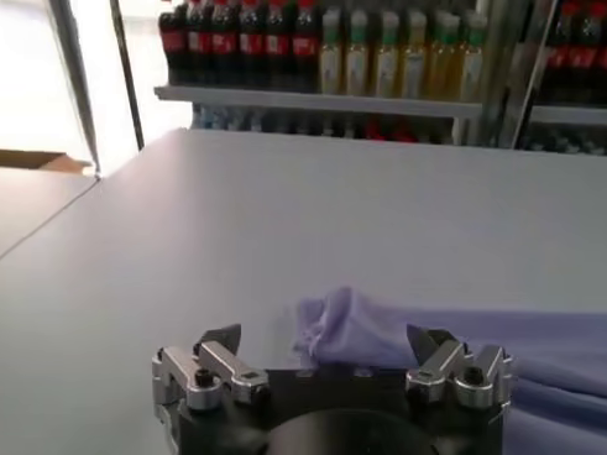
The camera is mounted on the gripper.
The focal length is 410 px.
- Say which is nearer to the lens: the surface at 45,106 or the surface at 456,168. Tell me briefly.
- The surface at 456,168 sits closer.
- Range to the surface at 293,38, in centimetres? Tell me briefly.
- I'd estimate 105.5 centimetres.
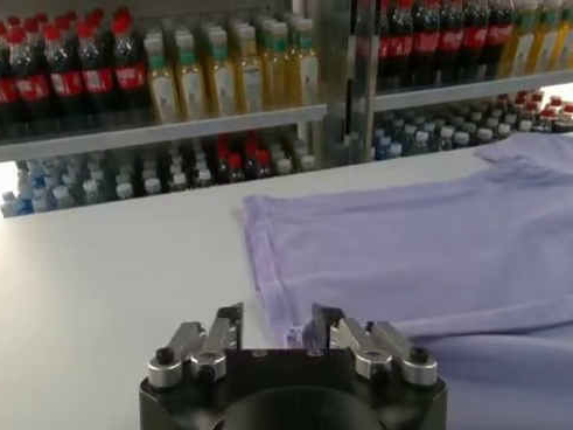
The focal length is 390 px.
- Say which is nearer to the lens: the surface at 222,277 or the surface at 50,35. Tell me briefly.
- The surface at 222,277 sits closer.
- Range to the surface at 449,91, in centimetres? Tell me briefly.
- I'd estimate 109.9 centimetres.
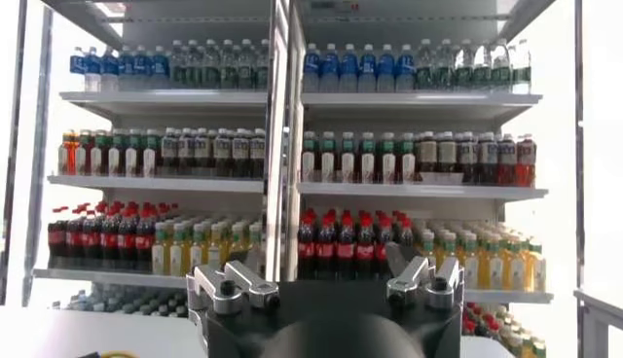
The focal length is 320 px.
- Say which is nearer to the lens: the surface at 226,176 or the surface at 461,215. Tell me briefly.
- The surface at 226,176 sits closer.
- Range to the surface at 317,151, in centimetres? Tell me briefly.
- I'd estimate 122.0 centimetres.
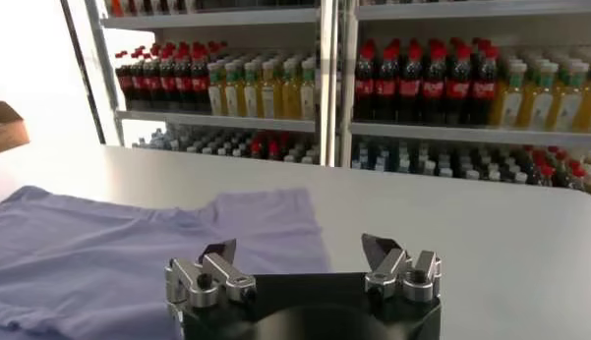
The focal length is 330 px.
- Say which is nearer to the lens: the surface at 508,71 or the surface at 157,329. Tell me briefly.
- The surface at 157,329 sits closer.
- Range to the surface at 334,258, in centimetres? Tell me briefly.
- I'd estimate 39.7 centimetres.
